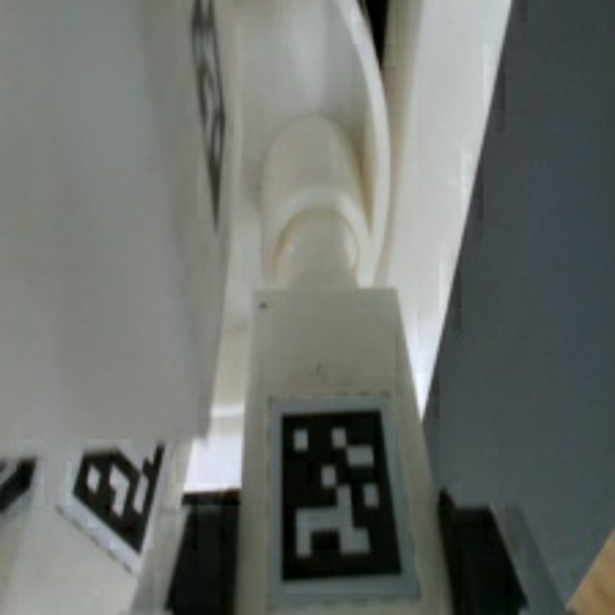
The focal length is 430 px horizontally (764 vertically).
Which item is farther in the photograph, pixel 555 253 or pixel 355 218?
pixel 555 253

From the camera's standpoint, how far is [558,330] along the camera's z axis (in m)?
0.19

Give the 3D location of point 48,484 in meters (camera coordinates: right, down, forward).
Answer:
(-0.055, 0.021, 0.091)

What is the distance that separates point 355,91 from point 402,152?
2.4 centimetres

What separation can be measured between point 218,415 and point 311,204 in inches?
2.90

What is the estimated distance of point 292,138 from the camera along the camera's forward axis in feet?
0.39

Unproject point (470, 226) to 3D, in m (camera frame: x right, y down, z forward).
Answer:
(0.060, -0.016, 0.163)

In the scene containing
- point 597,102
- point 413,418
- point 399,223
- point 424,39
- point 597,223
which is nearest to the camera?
point 413,418

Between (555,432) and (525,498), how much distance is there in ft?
0.12

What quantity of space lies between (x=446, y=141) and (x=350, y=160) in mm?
25

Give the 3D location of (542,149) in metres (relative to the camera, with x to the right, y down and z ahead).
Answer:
(0.080, -0.030, 0.151)

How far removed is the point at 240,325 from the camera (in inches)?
6.65

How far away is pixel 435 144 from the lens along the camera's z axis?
11.2 centimetres

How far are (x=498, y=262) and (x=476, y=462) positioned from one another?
0.270ft

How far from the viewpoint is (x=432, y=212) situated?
0.12m

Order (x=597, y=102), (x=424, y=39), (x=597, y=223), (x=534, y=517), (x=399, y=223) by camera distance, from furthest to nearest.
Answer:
(x=534, y=517), (x=597, y=223), (x=597, y=102), (x=399, y=223), (x=424, y=39)

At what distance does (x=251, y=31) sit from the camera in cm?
12.4

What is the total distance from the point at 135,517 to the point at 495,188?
0.13 meters

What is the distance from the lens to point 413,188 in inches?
4.63

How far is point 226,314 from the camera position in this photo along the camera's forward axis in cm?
16.7

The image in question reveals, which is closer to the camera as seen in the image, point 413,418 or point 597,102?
point 413,418

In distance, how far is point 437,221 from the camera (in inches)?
4.83

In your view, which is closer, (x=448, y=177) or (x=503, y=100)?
(x=448, y=177)
